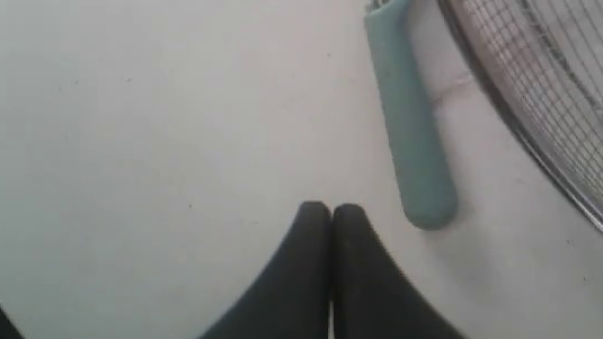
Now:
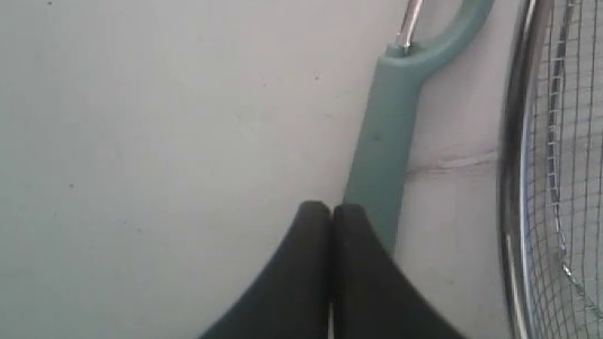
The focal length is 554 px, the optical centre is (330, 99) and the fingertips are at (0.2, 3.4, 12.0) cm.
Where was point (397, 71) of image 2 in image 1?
[377, 18]
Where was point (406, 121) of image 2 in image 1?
[403, 52]
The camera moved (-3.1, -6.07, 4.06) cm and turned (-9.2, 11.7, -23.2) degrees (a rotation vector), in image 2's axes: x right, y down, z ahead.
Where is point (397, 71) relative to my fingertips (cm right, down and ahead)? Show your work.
Match in image 1: (377, 18)
Lens distortion: small
Without the rotation = (377, 18) rotated by (9.2, -11.7, 23.2) degrees = (313, -70)
Parallax in y = -70 - 71 = -141 px
Pixels from centre = -70 - 99 = -169 px
Depth = (focal length * move down - pixels from centre * move ahead) / parallax = (554 * (-6.07) - (-169) * 4.06) / (-141) = (-3362.78 - (-686.14)) / (-141) = -2676.64 / (-141) = 19.0 cm
Right of the camera = (x - centre x) * depth / focal length = (397 - 330) * 19.0 / 554 = 2.3 cm
Down from the camera = (y - centre y) * depth / focal length = (71 - 99) * 19.0 / 554 = -1.0 cm
From the fingertips = (right, down, depth) - fingertips = (2.3, -1.0, 19.0) - (0.2, 3.4, 12.0) = (2.1, -4.4, 7.0) cm
Would closing now pinch that exact spot? no
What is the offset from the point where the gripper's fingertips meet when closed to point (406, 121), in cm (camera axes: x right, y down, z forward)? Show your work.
Match in image 1: (403, 52)
Lens distortion: small
Without the rotation = (403, 52) rotated by (9.2, -11.7, 23.2) degrees = (323, -26)
Parallax in y = -26 - 121 = -147 px
Pixels from centre = -26 - 99 = -125 px
Depth = (focal length * move down - pixels from centre * move ahead) / parallax = (554 * (-6.07) - (-125) * 4.06) / (-147) = (-3362.78 - (-507.5)) / (-147) = -2855.28 / (-147) = 19.4 cm
Right of the camera = (x - centre x) * depth / focal length = (406 - 330) * 19.4 / 554 = 2.7 cm
Down from the camera = (y - centre y) * depth / focal length = (121 - 99) * 19.4 / 554 = 0.8 cm
From the fingertips = (right, down, depth) - fingertips = (2.7, 0.8, 19.4) - (0.2, 3.4, 12.0) = (2.5, -2.6, 7.4) cm
Would closing now pinch that exact spot? no
